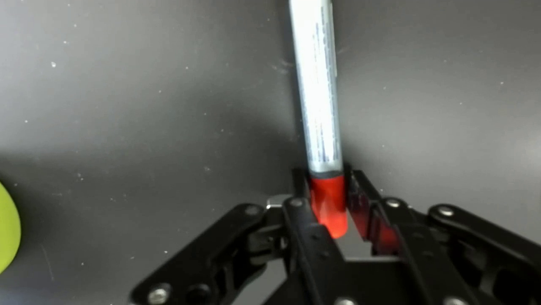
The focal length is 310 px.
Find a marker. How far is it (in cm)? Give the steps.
Location: (320, 132)
Opposite edges: (302, 119), (337, 117)
Size in pixels = √((337 - 302)² + (119 - 117)²) = 35 px
Physical size ≈ 1.7 cm
Distance from the camera = focal length · physical size / size in pixels = 310 · 1.7 / 35 = 15.1 cm
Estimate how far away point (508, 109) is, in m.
0.170
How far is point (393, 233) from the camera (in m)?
0.104
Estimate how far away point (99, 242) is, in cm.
17.9
